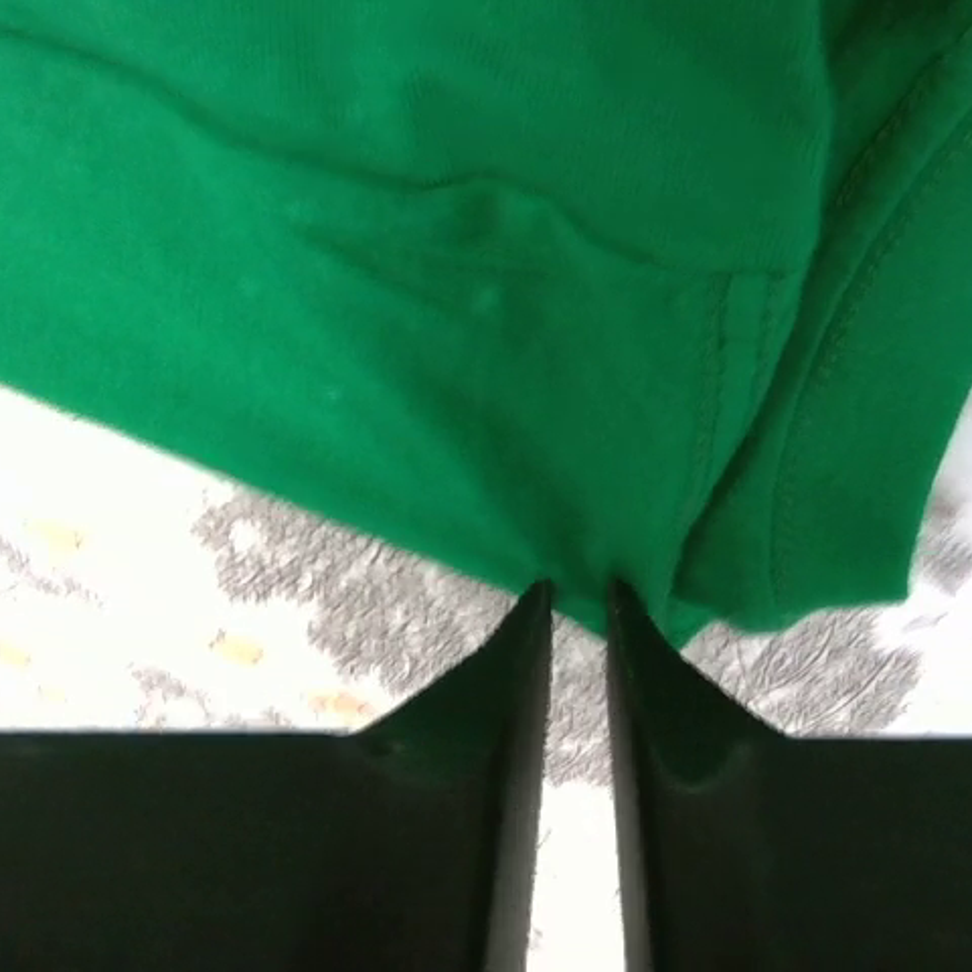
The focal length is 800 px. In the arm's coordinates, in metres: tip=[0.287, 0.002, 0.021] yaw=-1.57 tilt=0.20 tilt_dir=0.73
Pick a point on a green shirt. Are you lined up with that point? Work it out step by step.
Green shirt: at (580, 294)
Going straight down, the gripper lands at: (576, 595)
Error right in the image ≈ 0.000 m
Error up in the image ≈ 0.060 m
Image right, in the arm's axes = (cos(yaw), sin(yaw)) = (cos(-1.57), sin(-1.57)) = (0.001, -1.000)
Image up, in the arm's axes = (-sin(yaw), cos(yaw)) = (1.000, 0.001)
Move = error right × image right + error up × image up = 0.000 × (0.001, -1.000) + 0.060 × (1.000, 0.001) = (0.060, 0.000) m
Target = tip + move = (0.287, 0.002) + (0.060, 0.000) = (0.347, 0.002) m
Length of the move = √(0.060² + 0.000²) = 0.060 m
Lined up (within 0.02 m)? 0.060 ≥ 0.02, so no
